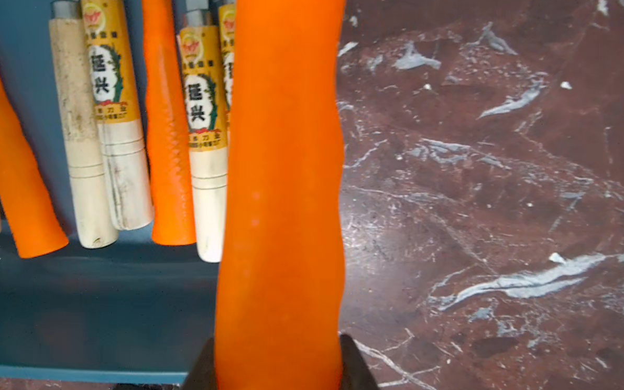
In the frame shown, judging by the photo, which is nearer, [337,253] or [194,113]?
[337,253]

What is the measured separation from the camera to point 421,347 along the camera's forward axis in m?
0.27

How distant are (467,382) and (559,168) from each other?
15.2cm

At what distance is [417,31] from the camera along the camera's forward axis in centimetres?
19.9

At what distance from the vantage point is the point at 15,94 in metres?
0.20

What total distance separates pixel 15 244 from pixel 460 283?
31.0 cm

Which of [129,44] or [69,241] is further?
[69,241]

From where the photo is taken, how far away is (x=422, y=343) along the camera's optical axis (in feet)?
0.88

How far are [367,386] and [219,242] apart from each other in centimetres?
14.6

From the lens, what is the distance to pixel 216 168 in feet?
0.65

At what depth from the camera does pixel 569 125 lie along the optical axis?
0.22 m

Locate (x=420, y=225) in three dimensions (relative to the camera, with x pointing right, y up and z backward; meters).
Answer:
(0.068, -0.017, -0.238)

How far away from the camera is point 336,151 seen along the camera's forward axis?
0.07 m

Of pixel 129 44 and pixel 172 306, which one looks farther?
pixel 172 306

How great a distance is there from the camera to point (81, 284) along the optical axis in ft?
0.77

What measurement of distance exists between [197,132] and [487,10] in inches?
6.78

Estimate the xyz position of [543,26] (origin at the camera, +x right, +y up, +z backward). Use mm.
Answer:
(126, 87, -199)

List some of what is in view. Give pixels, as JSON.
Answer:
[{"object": "orange-handled sickle", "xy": [285, 87]}]
